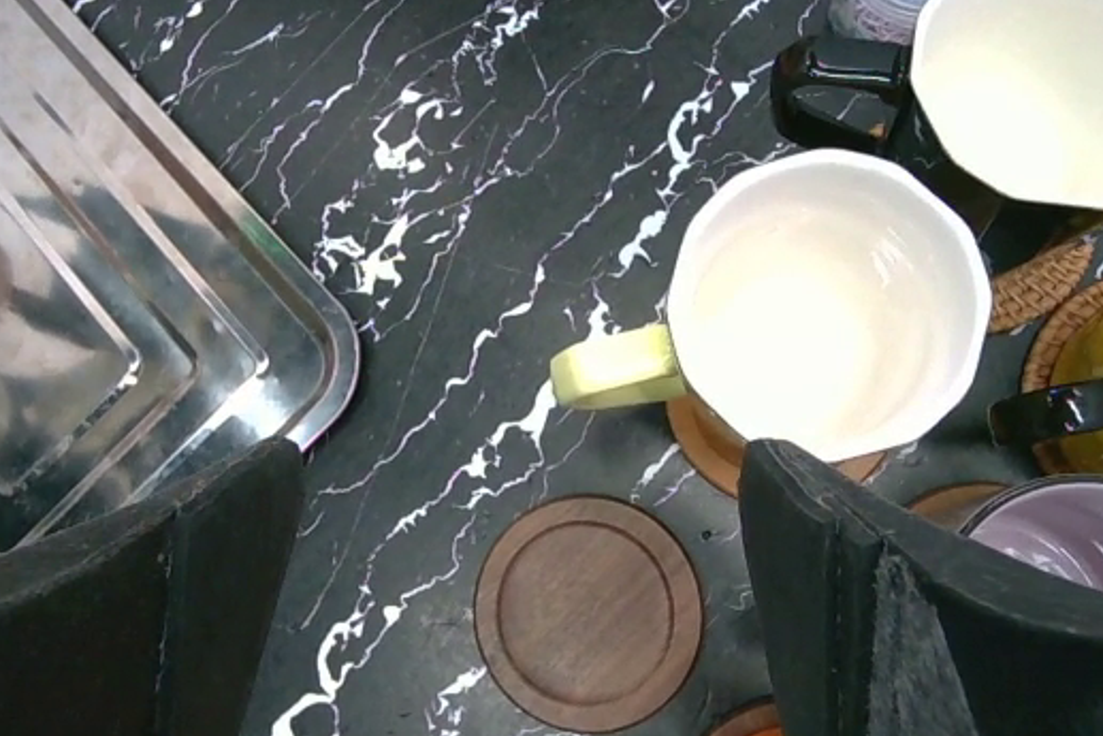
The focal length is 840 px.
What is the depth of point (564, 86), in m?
0.372
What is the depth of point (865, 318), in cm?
22.5
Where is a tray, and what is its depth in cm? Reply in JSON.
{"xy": [75, 265], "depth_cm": 39.2}
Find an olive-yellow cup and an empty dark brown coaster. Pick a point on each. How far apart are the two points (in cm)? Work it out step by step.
Olive-yellow cup: pixel (830, 310), depth ≈ 22.6 cm
Empty dark brown coaster: pixel (585, 613), depth ≈ 32.4 cm
Gap across the image ≈ 12.8 cm
Depth gap = 32.4 − 22.6 = 9.8 cm
Distance = √(gap across the image² + depth gap²) = √(12.8² + 9.8²) = 16.1 cm
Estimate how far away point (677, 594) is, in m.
0.319
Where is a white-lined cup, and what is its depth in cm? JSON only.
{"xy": [1065, 62], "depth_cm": 22.8}
